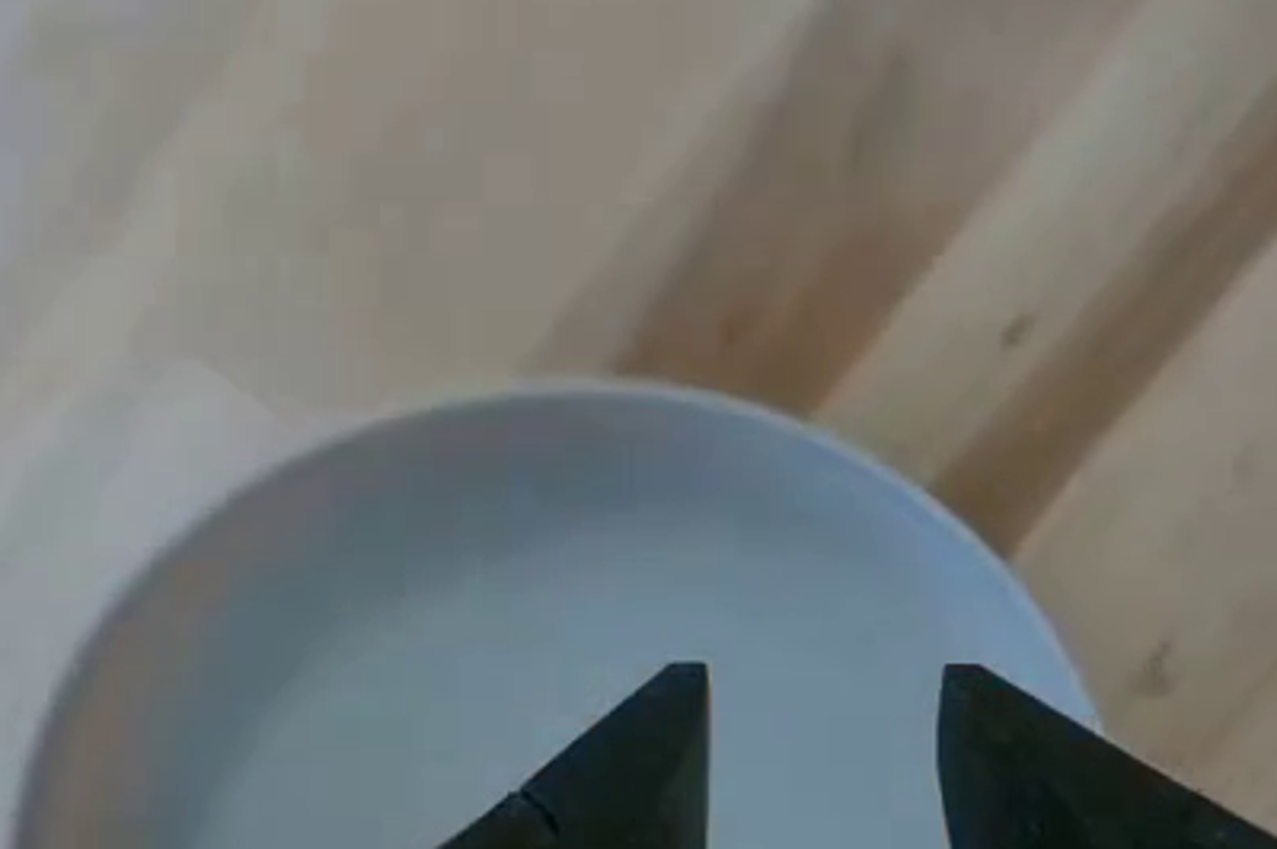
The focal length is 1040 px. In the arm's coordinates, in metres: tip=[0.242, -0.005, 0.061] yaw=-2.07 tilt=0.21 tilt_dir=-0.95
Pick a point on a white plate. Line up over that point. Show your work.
White plate: pixel (435, 592)
Going straight down, the gripper lands at: (764, 571)
Offset right in the picture: about -0.058 m
Offset up in the picture: about -0.002 m
Picture right, in the arm's axes = (cos(yaw), sin(yaw)) = (cos(-2.07), sin(-2.07)) = (-0.479, -0.878)
Picture up, in the arm's axes = (-sin(yaw), cos(yaw)) = (0.878, -0.479)
Move = offset right * picture right + offset up * picture up = -0.058 * (-0.479, -0.878) + (-0.002) * (0.878, -0.479) = (0.026, 0.052) m
New position = tip + move = (0.242, -0.005) + (0.026, 0.052) = (0.268, 0.047) m
Distance to move = sqrt(0.026^2 + 0.052^2) = 0.058 m
Lined up to begin with (within 0.02 m)? 0.058 >= 0.02, so no
